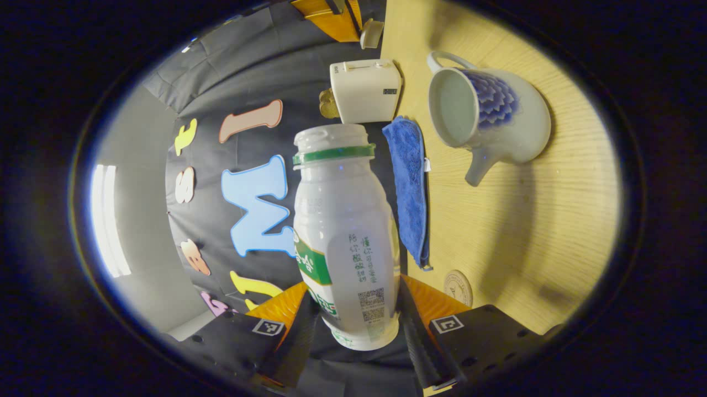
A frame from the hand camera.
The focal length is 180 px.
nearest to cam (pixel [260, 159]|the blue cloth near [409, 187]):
blue cloth near [409, 187]
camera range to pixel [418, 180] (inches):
13.3
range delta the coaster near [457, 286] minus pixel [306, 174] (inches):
6.1
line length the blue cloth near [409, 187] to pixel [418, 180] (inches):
1.4
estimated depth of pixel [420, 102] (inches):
11.0
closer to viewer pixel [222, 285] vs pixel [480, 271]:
pixel [480, 271]
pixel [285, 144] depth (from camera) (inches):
21.2
